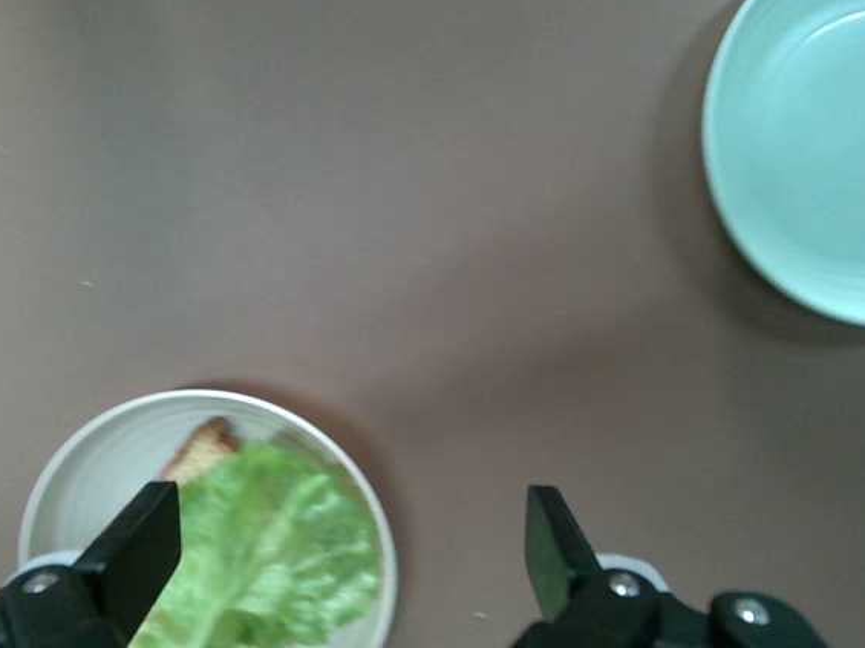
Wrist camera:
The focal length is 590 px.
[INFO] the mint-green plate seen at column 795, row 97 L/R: Right
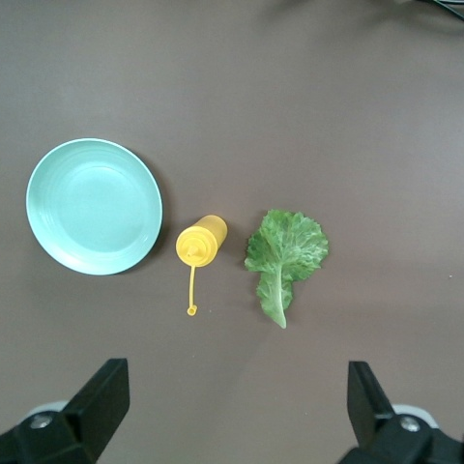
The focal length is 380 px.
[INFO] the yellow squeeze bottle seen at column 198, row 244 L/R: Left
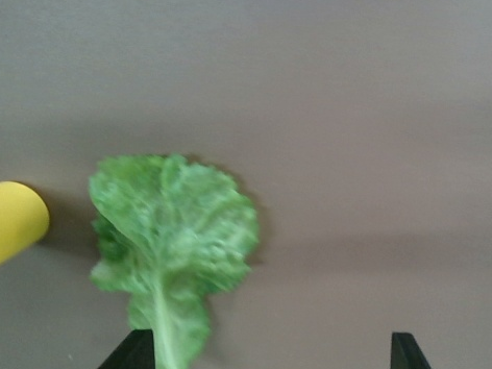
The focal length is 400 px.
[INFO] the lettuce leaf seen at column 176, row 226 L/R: Left
